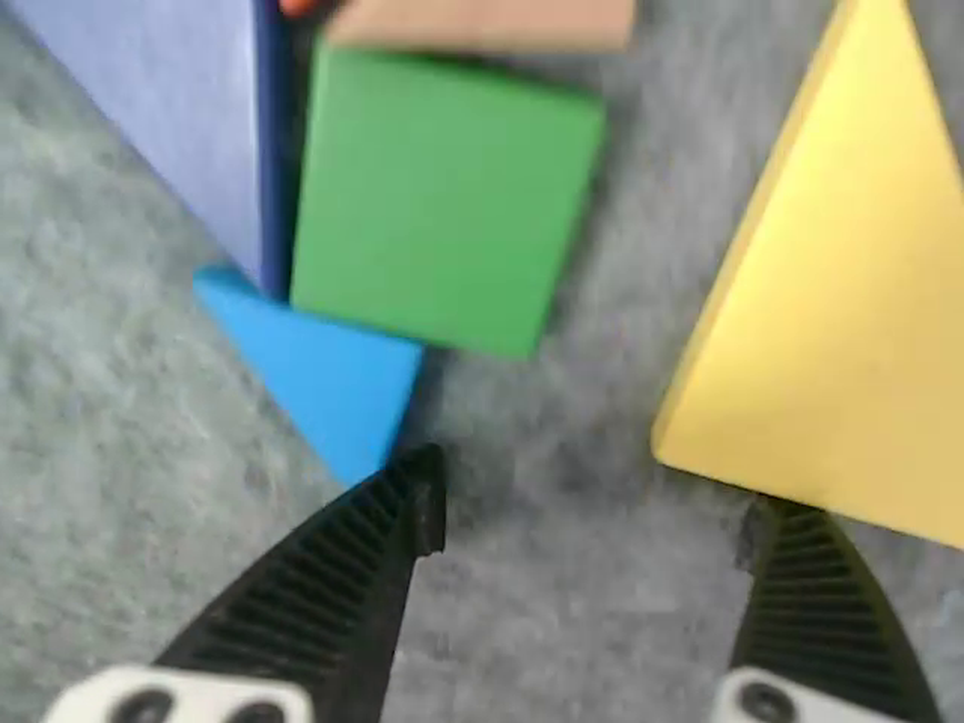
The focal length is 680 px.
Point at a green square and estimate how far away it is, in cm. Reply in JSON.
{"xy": [446, 179], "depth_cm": 9.0}
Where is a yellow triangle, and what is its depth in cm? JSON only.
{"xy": [815, 392], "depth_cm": 10.5}
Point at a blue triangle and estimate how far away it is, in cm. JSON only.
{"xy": [342, 380], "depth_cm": 10.6}
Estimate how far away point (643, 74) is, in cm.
8.9
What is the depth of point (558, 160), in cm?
8.8
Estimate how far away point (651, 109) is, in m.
0.091
